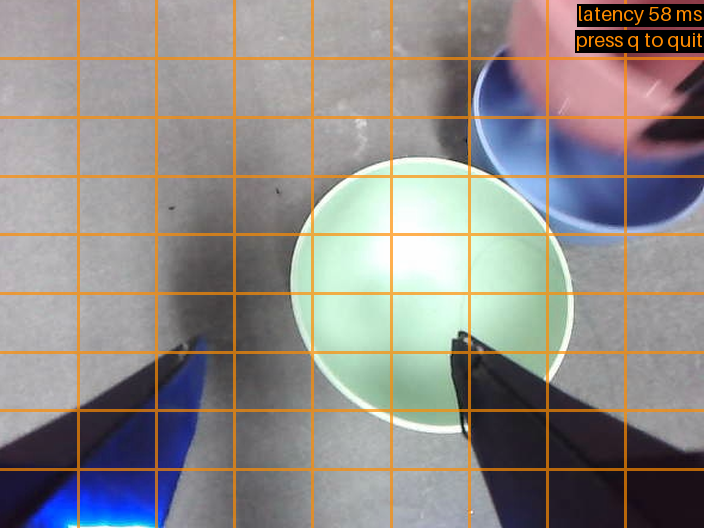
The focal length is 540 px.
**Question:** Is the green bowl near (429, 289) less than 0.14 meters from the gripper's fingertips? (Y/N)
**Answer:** N

